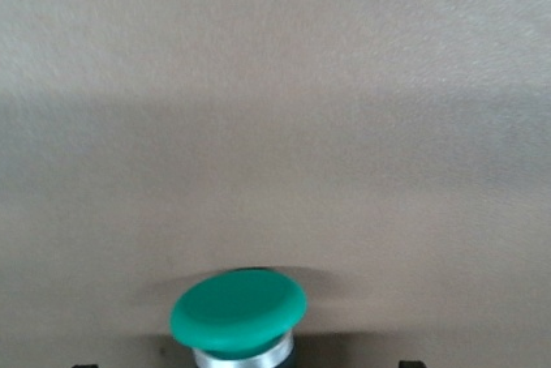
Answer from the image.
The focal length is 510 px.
how wide the green-capped button @ (235,313) is? ~3.7 cm
the depth at the green-capped button @ (235,313)? ~13.7 cm
